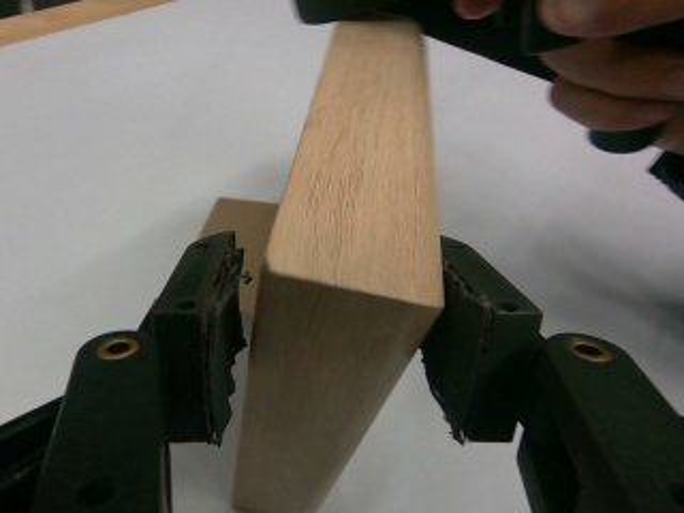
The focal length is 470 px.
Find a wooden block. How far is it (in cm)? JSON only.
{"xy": [349, 298], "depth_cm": 7.3}
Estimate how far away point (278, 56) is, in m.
0.400
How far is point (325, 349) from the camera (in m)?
0.081
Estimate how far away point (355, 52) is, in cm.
14.1
